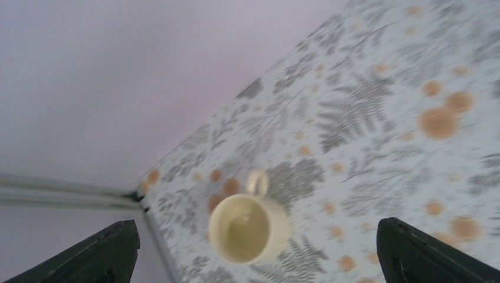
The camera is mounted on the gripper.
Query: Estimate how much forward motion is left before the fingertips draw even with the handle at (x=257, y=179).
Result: Still 0.295 m.
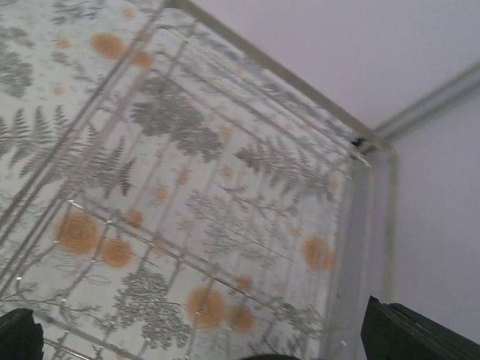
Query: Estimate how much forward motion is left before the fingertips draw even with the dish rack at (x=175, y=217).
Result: Still 0.265 m.
